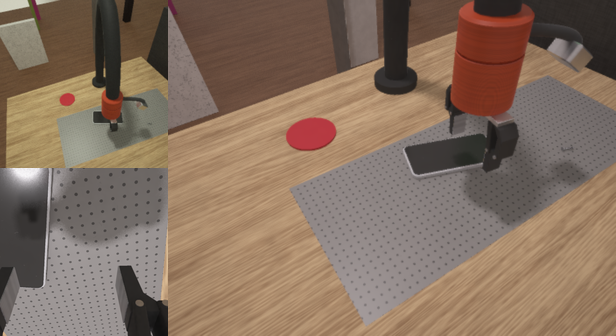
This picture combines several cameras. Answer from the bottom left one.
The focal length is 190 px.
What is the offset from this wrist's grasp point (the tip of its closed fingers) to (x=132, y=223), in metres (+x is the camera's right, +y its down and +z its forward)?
(0.061, -0.048, 0.050)

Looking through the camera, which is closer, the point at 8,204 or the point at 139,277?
the point at 8,204

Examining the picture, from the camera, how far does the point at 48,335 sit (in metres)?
0.30

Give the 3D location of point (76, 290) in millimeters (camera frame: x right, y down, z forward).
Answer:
(-9, 49, 249)

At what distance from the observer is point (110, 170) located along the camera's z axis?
6.50 inches

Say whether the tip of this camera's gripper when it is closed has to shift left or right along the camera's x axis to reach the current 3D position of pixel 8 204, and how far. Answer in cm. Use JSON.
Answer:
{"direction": "left", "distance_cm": 5.3}

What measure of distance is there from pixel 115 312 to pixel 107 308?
16 millimetres

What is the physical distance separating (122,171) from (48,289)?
0.16 m

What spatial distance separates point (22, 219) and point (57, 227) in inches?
1.39

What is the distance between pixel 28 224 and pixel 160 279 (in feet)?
0.57

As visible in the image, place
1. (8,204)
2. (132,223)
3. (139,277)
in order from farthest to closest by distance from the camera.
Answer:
(139,277) > (132,223) > (8,204)

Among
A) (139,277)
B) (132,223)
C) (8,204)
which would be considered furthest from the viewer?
(139,277)

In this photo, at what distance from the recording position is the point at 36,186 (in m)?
0.16

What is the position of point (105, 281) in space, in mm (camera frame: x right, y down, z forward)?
(27, 36, 243)

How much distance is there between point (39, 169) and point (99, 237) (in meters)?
0.09

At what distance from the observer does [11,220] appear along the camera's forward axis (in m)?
0.18

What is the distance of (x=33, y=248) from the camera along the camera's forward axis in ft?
0.65

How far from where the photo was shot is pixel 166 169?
0.17m

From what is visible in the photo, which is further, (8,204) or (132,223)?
(132,223)

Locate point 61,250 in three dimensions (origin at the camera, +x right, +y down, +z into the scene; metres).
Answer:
(-0.025, -0.002, 0.210)

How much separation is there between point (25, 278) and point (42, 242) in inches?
2.15

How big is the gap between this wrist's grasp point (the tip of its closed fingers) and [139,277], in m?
0.13

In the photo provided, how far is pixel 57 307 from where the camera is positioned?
0.27m

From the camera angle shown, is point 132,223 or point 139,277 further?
point 139,277

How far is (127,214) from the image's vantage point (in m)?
0.19

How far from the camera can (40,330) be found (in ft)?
0.97
